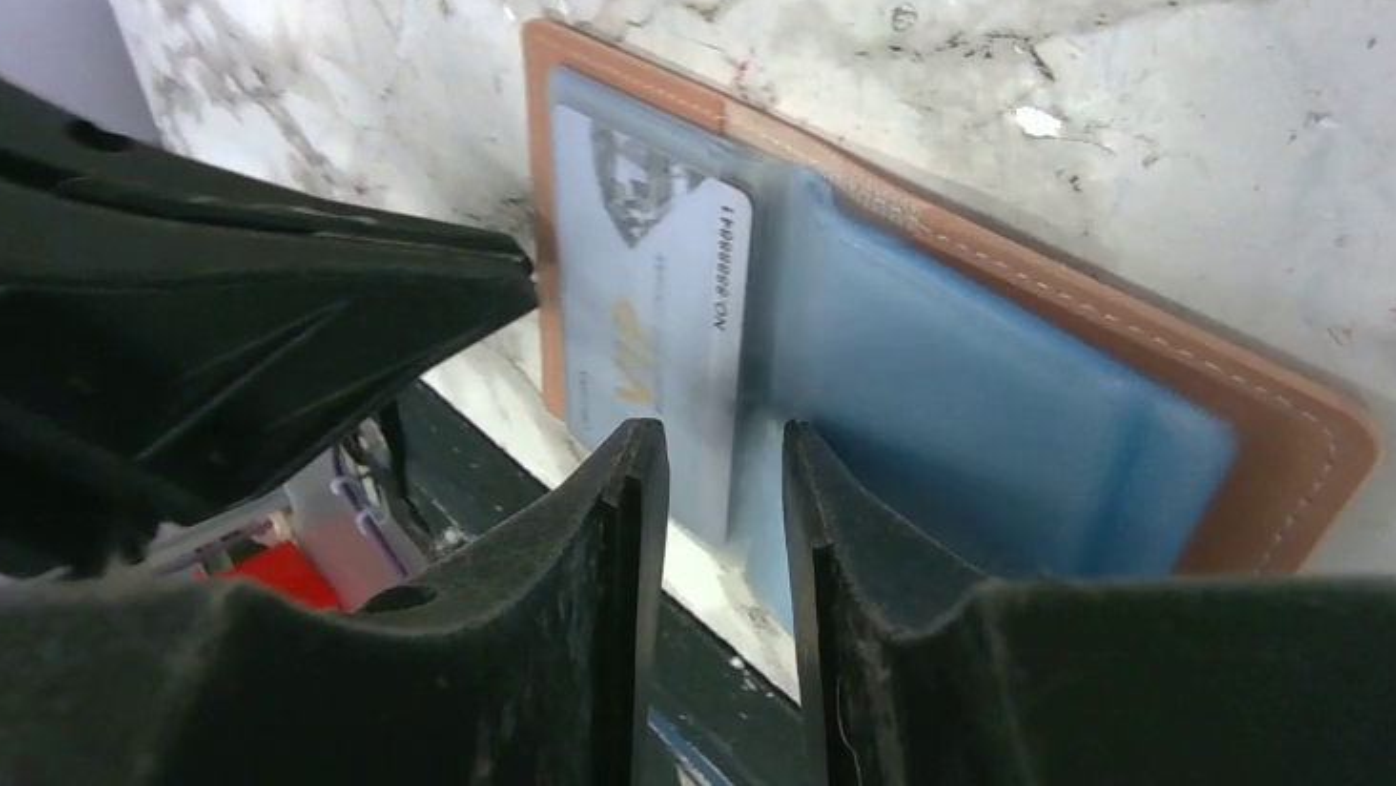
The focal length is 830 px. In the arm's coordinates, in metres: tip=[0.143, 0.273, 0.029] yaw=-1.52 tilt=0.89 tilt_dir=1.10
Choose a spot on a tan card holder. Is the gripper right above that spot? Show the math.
Tan card holder: pixel (1305, 434)
Spot straight below the gripper: (762, 417)
Offset right in the image ≈ 0.082 m
Offset up in the image ≈ 0.033 m (as if seen from straight overhead; perspective puts the point's pixel below the landing spot)
Image right, in the arm's axes = (cos(yaw), sin(yaw)) = (cos(-1.52), sin(-1.52)) = (0.051, -0.999)
Image up, in the arm's axes = (-sin(yaw), cos(yaw)) = (0.999, 0.051)
Move = offset right × image right + offset up × image up = 0.082 × (0.051, -0.999) + 0.033 × (0.999, 0.051) = (0.037, -0.080) m
New position = tip + move = (0.143, 0.273) + (0.037, -0.080) = (0.180, 0.193) m
Length of the move = √(0.037² + (-0.080)²) = 0.088 m
Lined up (within 0.02 m)? 0.088 ≥ 0.02, so no
